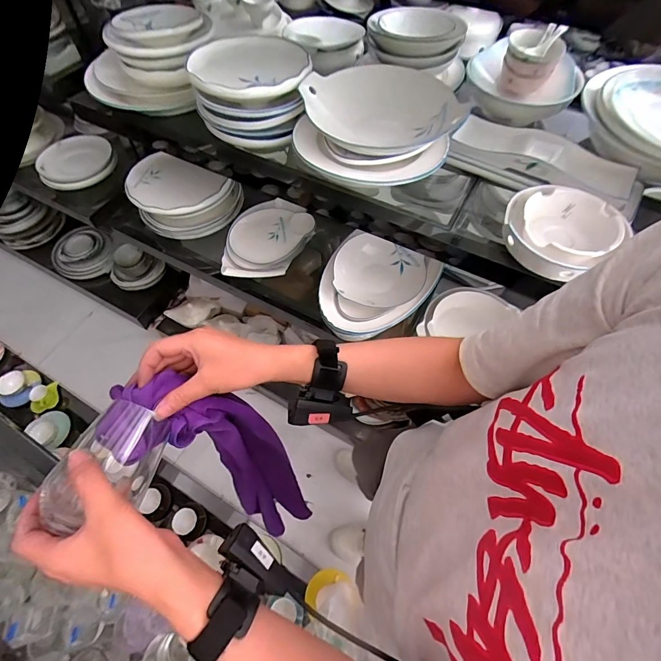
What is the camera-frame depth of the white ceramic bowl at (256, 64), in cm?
73.7
